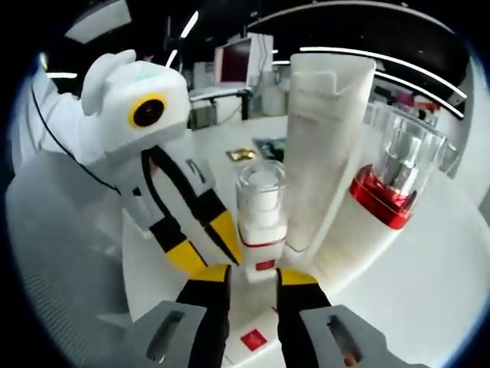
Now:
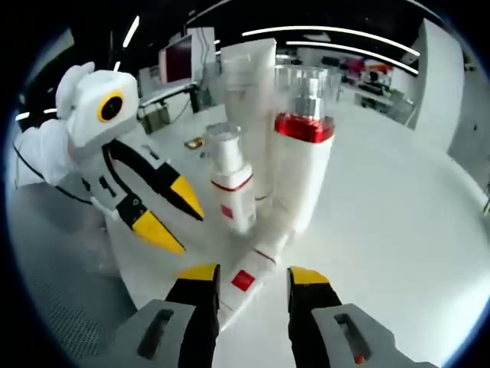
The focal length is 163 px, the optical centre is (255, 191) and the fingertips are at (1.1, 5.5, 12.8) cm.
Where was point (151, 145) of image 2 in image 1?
[197, 158]
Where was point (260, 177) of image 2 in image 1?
[307, 228]
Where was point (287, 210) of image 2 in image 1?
[325, 274]
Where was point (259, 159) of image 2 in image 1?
[312, 208]
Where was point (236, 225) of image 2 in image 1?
[256, 279]
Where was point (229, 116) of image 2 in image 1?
[288, 146]
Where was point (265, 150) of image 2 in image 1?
[323, 202]
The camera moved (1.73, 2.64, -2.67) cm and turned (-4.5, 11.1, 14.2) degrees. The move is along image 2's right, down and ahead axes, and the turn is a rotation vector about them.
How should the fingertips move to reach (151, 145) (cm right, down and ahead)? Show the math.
Same point in image 1: (197, 158)
Lens distortion: too large to triangulate
Depth ≈ 14.2 cm
Right of the camera ≈ -10.9 cm
Down from the camera ≈ -4.9 cm
From the fingertips = (right, down, depth) − fingertips = (-10.9, -4.9, 14.2) − (1.1, 5.5, 12.8) = (-12.0, -10.4, 1.4) cm
If I closed now, would that point be between the fingertips? no
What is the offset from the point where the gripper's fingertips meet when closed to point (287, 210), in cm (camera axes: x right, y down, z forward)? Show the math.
Same point in image 1: (325, 274)
Lens distortion: too large to triangulate
Depth ≈ 14.5 cm
Right of the camera = (x − centre x) × depth ÷ focal length = (287 − 255) × 14.5 ÷ 163 = 2.8 cm
Down from the camera = (y − centre y) × depth ÷ focal length = (210 − 191) × 14.5 ÷ 163 = 1.7 cm
From the fingertips = (right, down, depth) − fingertips = (2.8, 1.7, 14.5) − (1.1, 5.5, 12.8) = (1.7, -3.8, 1.7) cm
If I closed now, would that point be between the fingertips? no
